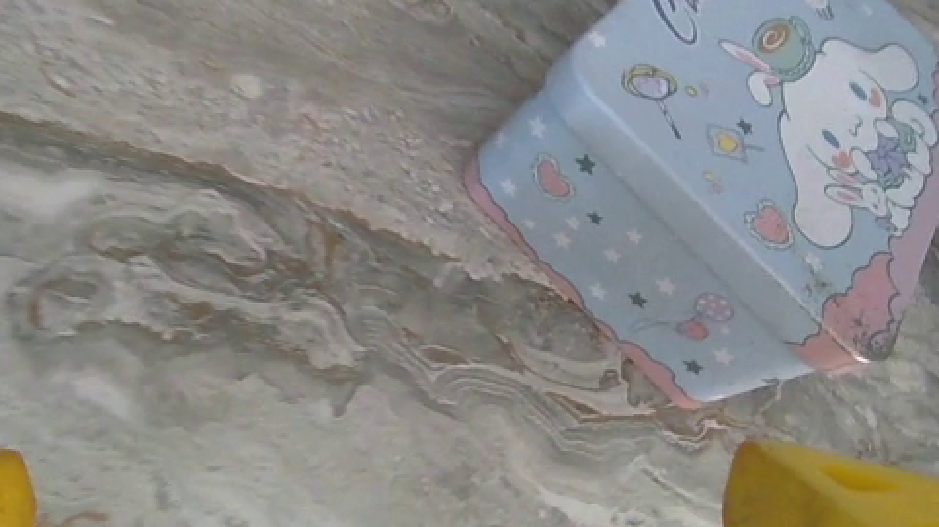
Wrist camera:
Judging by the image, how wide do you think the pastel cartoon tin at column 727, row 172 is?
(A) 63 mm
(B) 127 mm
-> (B)
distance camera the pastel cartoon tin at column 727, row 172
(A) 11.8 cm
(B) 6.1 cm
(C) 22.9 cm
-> (C)
